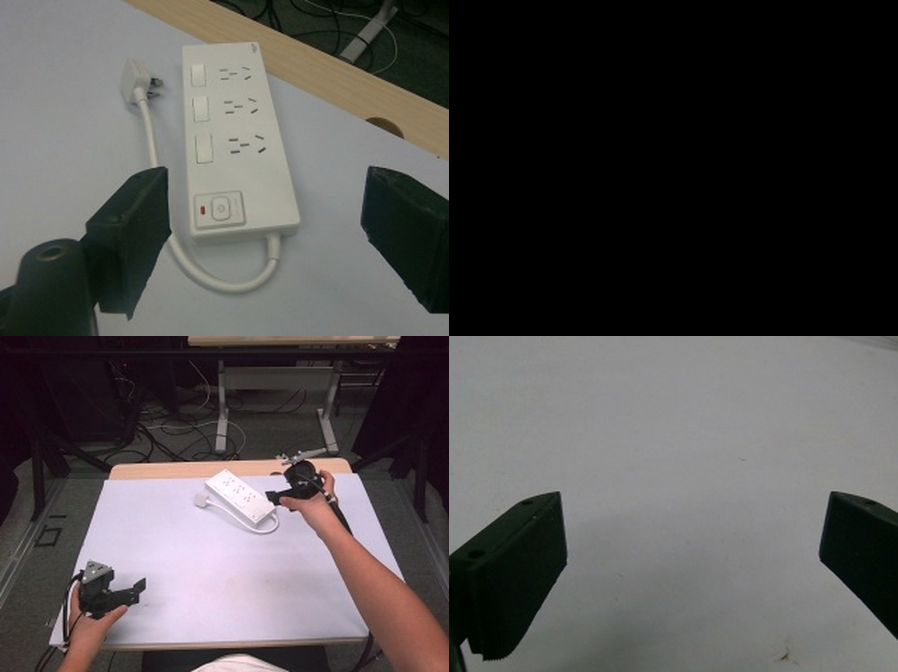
So which is further, the wooden strip at (375, 90) or the surface at (235, 153)?
Answer: The wooden strip at (375, 90)
Given 52 cm, is the surface at (279, 154) nearer the camera than that?
Answer: Yes
How far from the camera would you say the white plug at (135, 79) is? [cm]
Answer: 28.9 cm
Roughly how far is the white power strip at (237, 147) from the white plug at (135, 79) in the actual scene? [cm]
Answer: 11.9 cm
Need depth of the white power strip at (237, 147) from the camera. [cm]
Answer: 26.2 cm
Compare the depth of the surface at (382, 45) and the surface at (299, 227); which is closer to the camera?
Answer: The surface at (299, 227)
